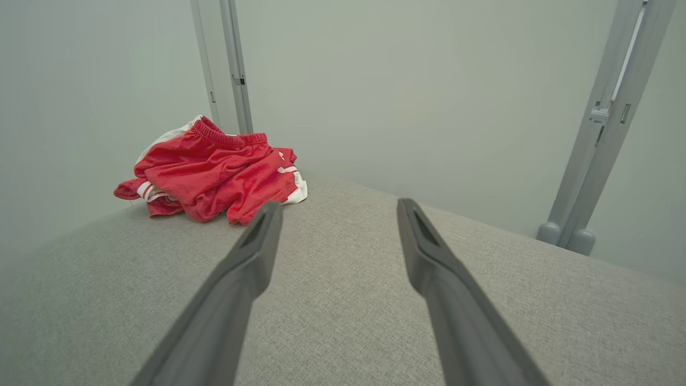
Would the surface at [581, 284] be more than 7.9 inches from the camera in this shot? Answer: yes
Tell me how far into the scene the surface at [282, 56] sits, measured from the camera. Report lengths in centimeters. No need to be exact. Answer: Approximately 83 centimeters.
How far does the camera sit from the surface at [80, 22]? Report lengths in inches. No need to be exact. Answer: Its depth is about 22 inches.
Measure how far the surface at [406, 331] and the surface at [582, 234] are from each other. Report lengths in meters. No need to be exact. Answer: About 0.56 meters apart.
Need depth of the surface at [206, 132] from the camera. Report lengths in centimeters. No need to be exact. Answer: Estimated at 39 centimeters.
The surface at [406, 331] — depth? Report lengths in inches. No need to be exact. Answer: Maybe 9 inches.
